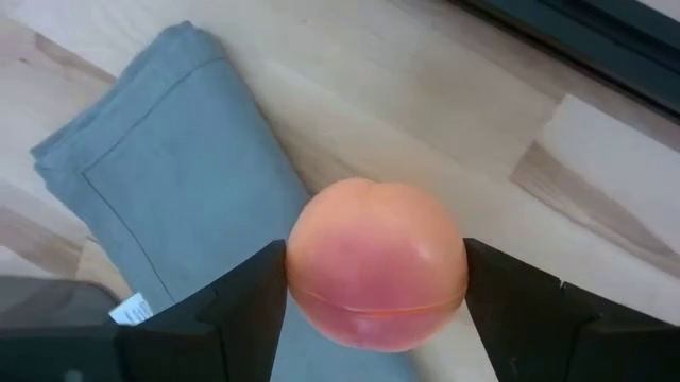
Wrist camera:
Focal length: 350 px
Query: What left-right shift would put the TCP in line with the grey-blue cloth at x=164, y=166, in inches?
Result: left: 3.6 inches
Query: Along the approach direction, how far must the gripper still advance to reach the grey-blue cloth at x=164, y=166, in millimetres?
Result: 57 millimetres
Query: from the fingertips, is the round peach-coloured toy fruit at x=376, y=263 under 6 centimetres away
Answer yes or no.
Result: yes
